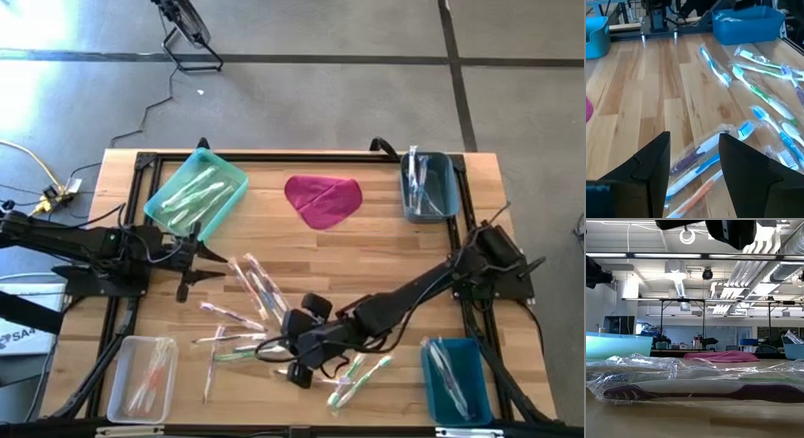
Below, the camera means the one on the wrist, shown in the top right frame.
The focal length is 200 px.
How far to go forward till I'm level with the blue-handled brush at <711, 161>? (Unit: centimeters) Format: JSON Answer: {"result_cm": 13.4}
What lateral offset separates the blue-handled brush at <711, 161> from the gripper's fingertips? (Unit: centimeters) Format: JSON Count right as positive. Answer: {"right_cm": 3.6}
